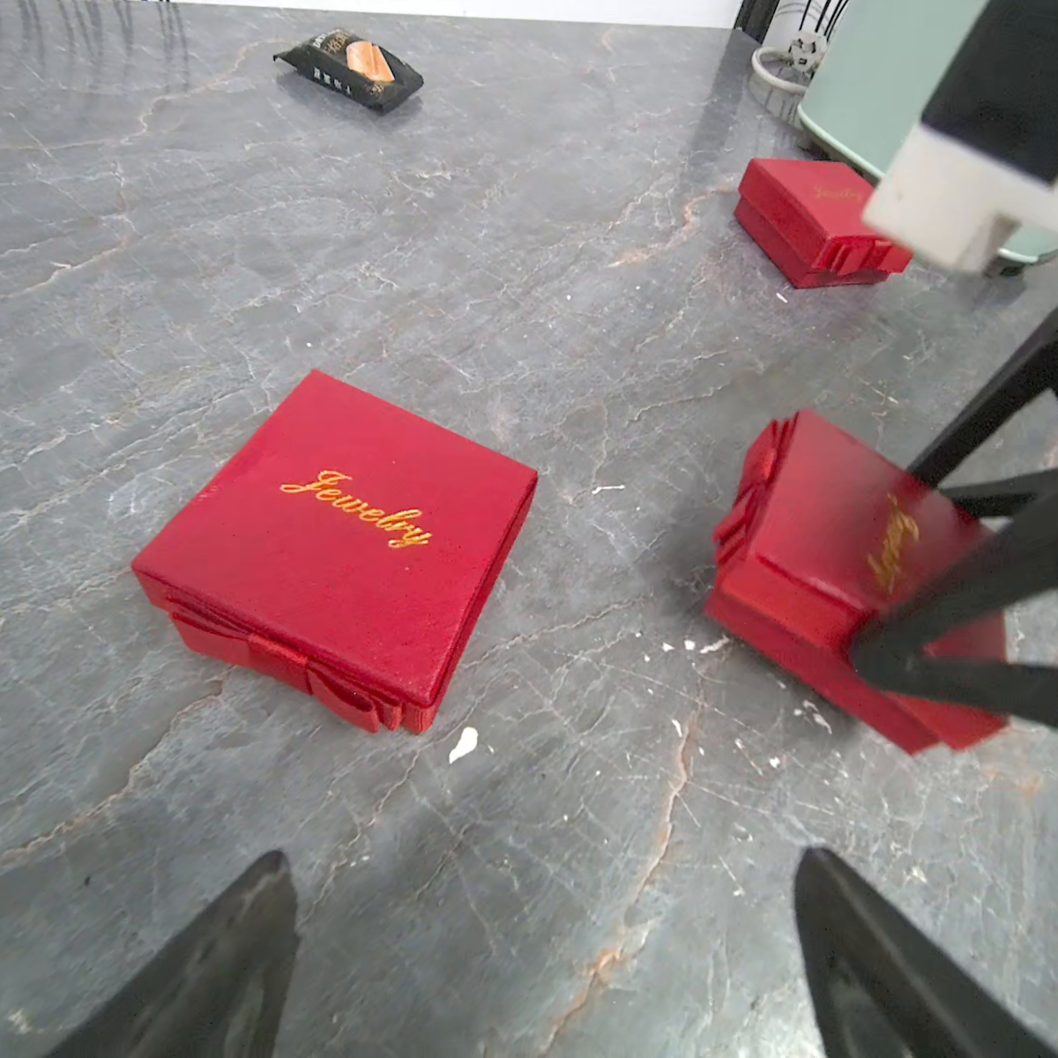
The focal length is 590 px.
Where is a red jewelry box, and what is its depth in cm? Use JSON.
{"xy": [322, 575], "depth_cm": 16.1}
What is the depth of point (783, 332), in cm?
34.6
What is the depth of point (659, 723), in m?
0.198
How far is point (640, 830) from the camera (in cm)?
17.8
